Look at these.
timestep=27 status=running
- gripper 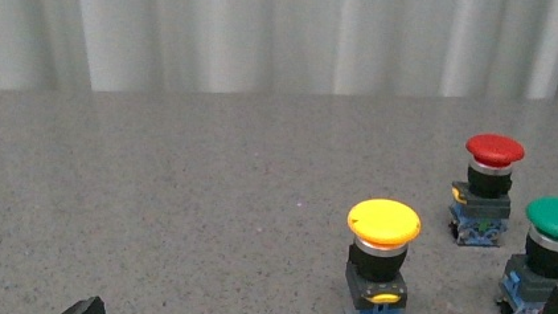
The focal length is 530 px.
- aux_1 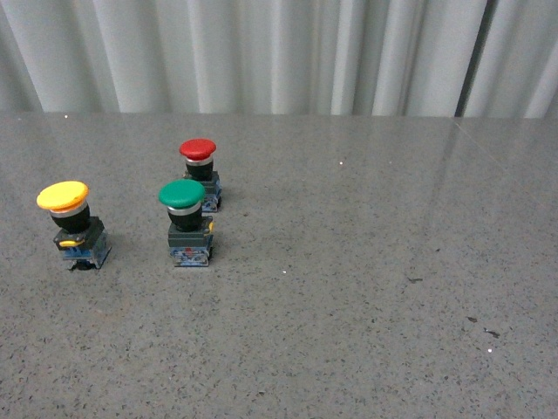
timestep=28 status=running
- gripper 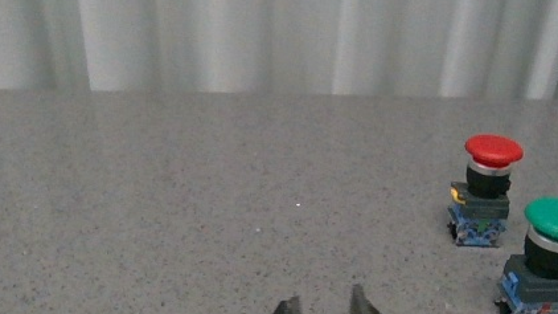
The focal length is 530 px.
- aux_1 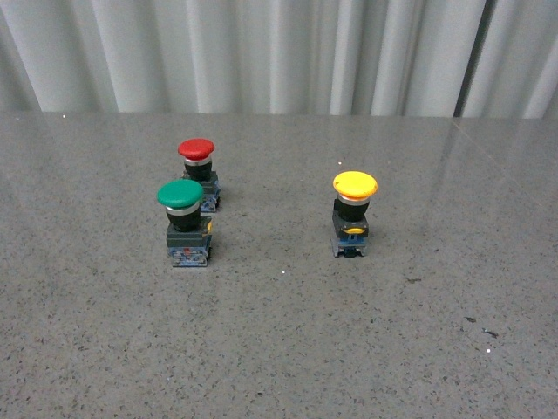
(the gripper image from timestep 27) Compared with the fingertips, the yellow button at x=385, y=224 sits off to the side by 54 mm to the right.
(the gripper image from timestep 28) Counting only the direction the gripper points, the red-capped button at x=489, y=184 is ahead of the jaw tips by 243 mm.
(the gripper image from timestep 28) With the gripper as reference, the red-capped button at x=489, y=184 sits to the right.
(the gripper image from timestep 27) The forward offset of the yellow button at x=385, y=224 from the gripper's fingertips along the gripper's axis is 158 mm.
